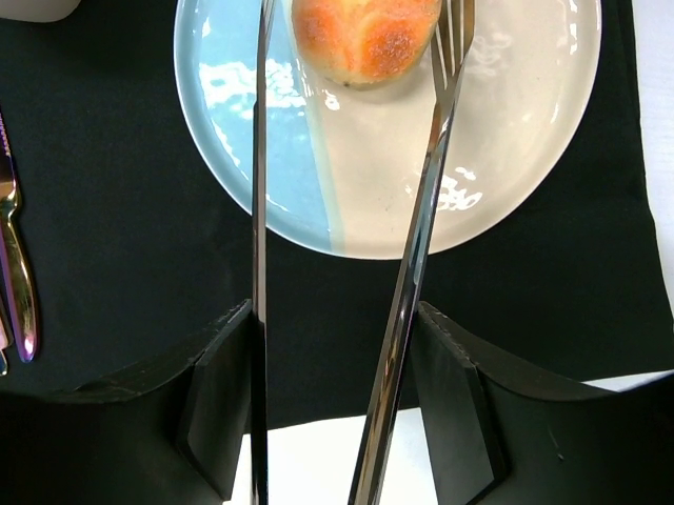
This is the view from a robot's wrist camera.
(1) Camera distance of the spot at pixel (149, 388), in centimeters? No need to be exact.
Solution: 7 cm.
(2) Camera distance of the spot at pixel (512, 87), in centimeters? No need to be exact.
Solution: 21 cm.
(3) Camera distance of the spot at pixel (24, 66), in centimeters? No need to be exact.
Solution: 24 cm.
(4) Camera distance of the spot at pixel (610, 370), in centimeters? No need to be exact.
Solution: 23 cm.
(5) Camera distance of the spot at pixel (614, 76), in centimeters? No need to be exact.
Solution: 21 cm.
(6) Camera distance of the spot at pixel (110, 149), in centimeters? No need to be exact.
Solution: 24 cm.
